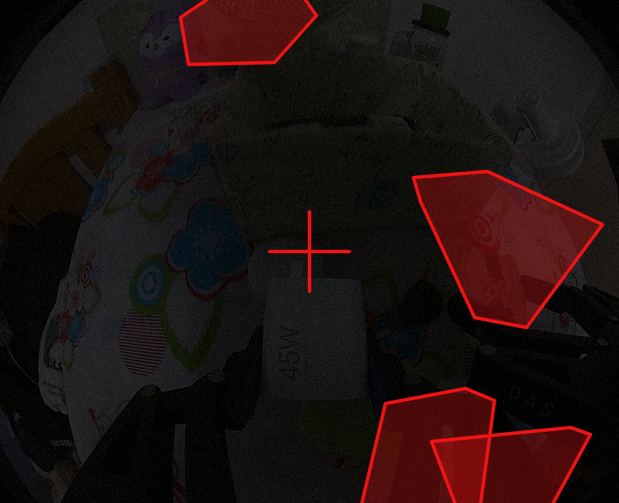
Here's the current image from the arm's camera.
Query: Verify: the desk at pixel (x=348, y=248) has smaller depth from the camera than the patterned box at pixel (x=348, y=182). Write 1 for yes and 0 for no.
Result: 0
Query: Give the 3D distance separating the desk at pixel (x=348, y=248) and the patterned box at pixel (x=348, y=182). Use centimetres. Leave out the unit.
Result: 6.4
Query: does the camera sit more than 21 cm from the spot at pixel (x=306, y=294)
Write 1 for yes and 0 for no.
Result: 0
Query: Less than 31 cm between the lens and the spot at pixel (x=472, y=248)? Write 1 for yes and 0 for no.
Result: 1
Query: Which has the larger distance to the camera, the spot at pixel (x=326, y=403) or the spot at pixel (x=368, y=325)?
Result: spot at pixel (x=368, y=325)
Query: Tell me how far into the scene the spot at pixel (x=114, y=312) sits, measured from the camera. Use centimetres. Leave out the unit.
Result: 16.2
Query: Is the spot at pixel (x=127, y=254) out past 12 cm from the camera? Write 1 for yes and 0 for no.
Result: 1
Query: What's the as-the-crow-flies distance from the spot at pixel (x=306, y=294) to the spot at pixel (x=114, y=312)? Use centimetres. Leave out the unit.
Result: 19.2
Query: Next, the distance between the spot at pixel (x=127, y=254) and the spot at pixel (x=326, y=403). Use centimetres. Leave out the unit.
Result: 22.2
